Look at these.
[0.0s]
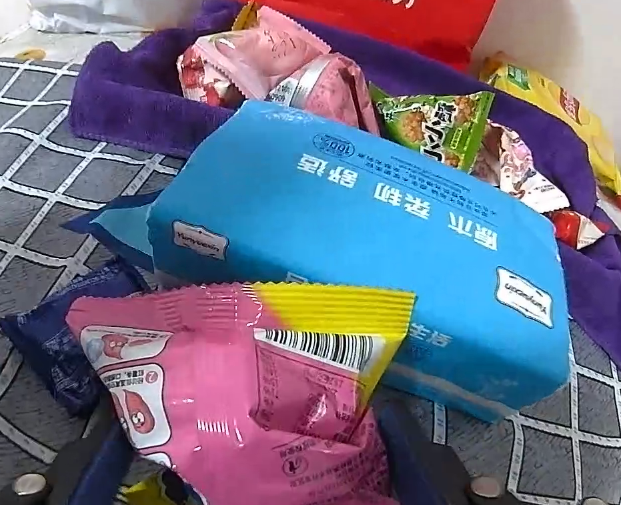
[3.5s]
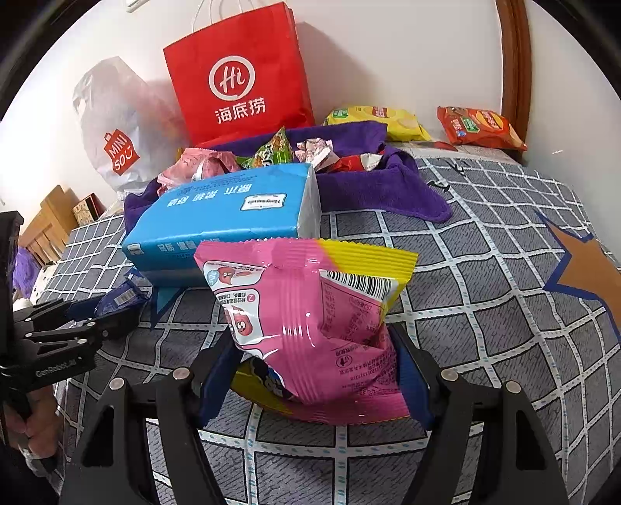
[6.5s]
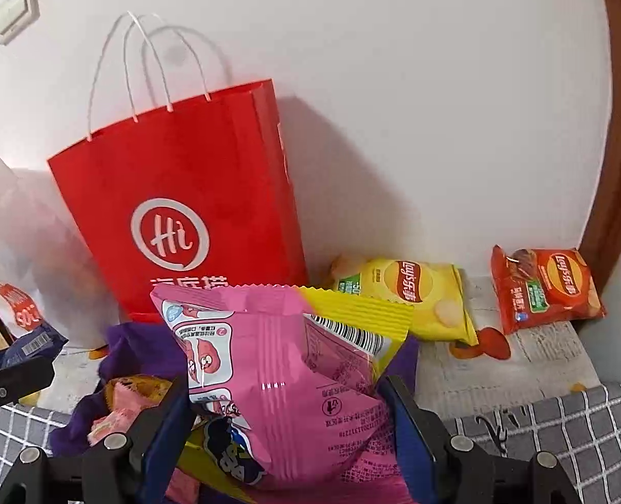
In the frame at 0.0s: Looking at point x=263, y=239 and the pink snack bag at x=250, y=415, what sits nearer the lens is the pink snack bag at x=250, y=415.
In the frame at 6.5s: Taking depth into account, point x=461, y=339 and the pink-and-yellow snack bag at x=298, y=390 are 0.298 m apart.
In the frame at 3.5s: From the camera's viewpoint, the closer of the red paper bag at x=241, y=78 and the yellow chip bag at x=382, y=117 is the red paper bag.
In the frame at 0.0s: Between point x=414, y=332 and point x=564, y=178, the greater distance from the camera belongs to point x=564, y=178.
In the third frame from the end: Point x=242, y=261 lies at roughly 0.126 m from the camera.
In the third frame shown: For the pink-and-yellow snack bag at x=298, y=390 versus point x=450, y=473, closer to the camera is point x=450, y=473.
